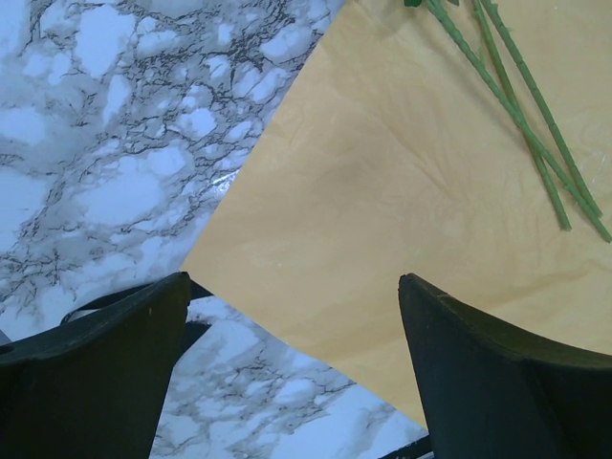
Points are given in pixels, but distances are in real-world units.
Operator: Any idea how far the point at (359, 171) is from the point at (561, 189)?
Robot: 6.3 inches
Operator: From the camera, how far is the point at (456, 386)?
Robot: 3.7 inches
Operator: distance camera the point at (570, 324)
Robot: 12.7 inches
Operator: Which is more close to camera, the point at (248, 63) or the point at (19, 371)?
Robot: The point at (19, 371)
